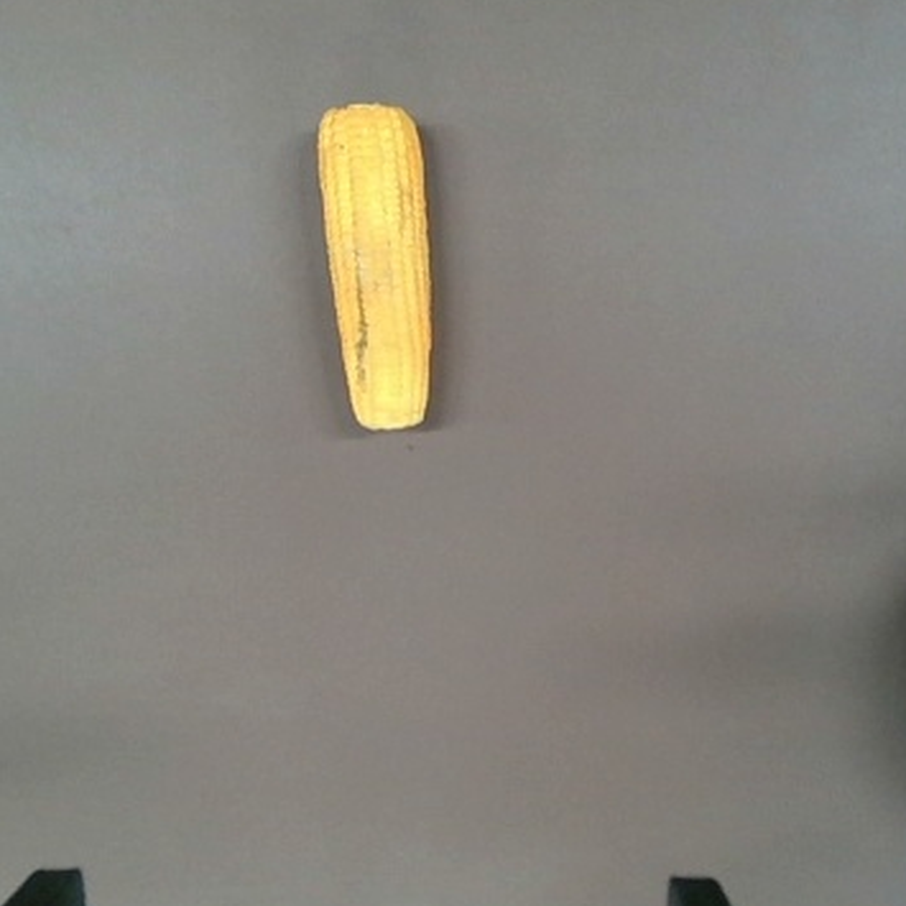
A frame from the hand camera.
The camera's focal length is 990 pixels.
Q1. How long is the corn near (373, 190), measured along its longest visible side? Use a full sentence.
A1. The maximum extent of the corn near (373, 190) is roughly 0.151 meters.

